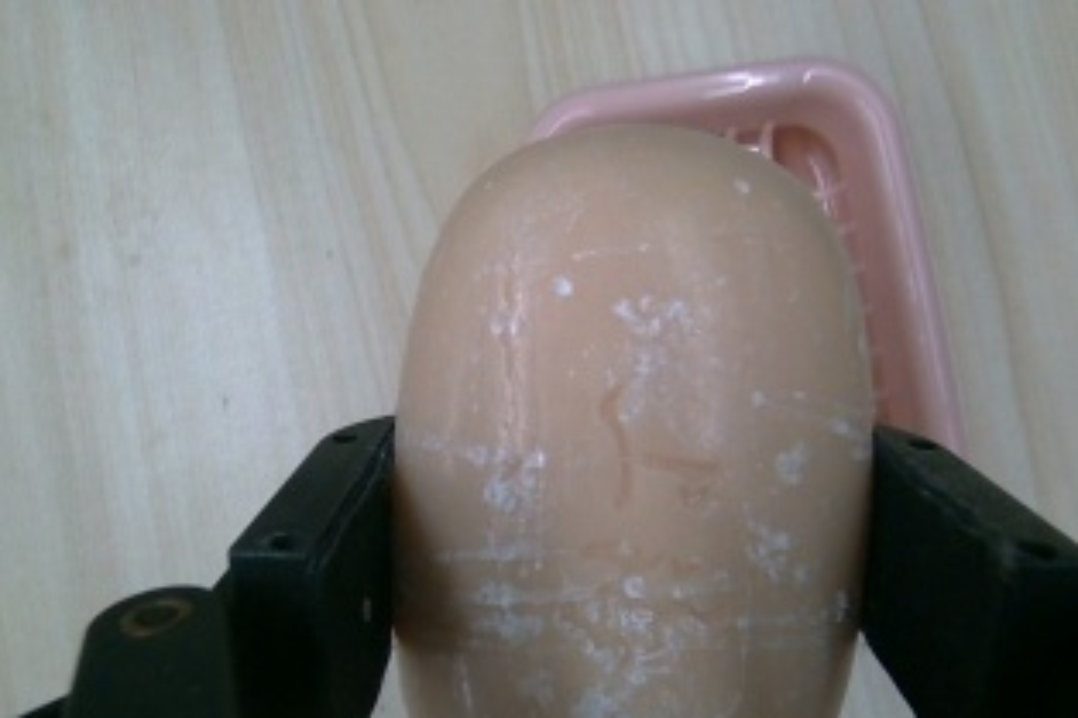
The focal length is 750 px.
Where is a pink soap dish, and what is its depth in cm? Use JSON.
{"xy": [798, 111], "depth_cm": 16.6}
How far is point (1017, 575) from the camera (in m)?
0.06
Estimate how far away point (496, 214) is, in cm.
7.6
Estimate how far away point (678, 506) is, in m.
0.07
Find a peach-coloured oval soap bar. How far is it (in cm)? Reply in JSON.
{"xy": [636, 400], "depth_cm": 6.9}
